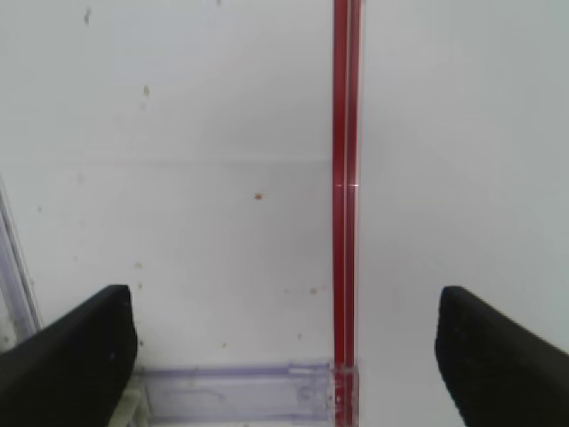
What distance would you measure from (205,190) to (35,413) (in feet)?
0.427

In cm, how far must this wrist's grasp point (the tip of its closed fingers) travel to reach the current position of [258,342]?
11.8

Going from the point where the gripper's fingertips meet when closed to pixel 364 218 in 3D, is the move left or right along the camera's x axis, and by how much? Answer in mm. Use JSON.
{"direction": "right", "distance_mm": 36}

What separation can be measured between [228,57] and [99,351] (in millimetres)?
123

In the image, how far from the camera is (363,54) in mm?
176

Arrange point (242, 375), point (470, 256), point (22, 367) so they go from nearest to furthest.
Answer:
point (22, 367)
point (470, 256)
point (242, 375)

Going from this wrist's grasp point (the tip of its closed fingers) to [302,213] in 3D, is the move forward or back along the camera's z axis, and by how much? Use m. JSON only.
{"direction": "forward", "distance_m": 0.083}

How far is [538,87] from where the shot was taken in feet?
0.590

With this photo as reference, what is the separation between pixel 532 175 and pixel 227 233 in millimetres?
140

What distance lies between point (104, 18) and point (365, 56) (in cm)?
10.5

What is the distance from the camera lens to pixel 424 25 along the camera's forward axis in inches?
6.78

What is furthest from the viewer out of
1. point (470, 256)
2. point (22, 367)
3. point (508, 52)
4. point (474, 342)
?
point (470, 256)

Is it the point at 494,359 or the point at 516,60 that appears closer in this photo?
the point at 494,359

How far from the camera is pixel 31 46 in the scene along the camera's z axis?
17.8cm

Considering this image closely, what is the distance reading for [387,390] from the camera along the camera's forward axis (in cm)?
23.8

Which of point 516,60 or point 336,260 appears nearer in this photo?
point 516,60

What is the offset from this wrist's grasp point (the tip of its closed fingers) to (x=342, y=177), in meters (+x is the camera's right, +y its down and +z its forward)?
(0.025, -0.043, 0.076)

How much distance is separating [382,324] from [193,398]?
0.113 meters

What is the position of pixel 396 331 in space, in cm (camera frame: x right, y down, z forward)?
(5.6, 6.8, 22.4)

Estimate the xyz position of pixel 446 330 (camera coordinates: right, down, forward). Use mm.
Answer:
(41, 34, 112)

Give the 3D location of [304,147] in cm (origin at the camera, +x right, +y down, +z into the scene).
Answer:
(0.8, -2.3, 19.1)

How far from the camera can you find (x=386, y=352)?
0.229 metres

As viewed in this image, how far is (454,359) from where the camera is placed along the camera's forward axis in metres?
0.108

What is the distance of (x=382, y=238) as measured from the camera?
0.676 ft

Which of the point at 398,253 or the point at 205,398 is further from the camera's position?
the point at 205,398

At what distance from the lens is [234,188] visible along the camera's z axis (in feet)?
0.651

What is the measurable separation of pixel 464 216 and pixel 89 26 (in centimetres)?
18.0
